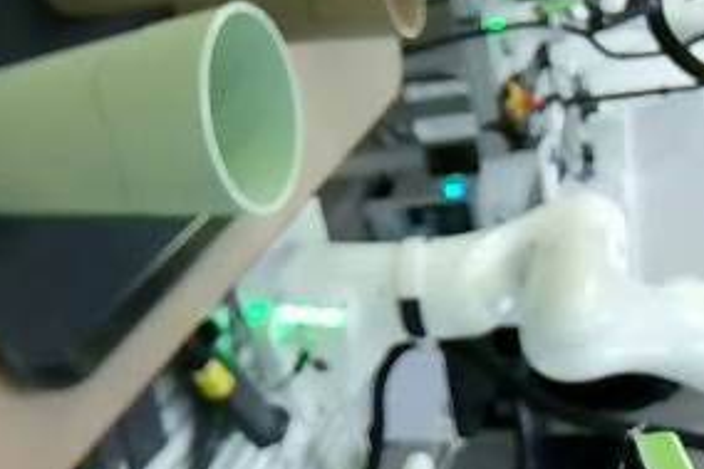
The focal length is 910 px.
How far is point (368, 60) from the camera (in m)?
0.972
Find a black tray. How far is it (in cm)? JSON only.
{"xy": [63, 289], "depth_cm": 48.3}
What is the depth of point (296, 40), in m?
0.593
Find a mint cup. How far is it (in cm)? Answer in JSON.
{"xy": [172, 117], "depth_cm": 32.9}
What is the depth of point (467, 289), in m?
0.931
